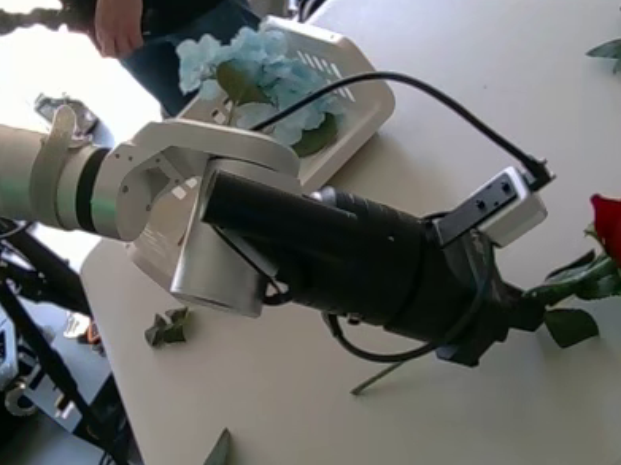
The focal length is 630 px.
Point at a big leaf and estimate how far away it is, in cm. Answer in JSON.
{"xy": [567, 327], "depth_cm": 46.3}
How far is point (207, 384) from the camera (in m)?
0.72
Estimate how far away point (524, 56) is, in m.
0.69
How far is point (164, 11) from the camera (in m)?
1.23
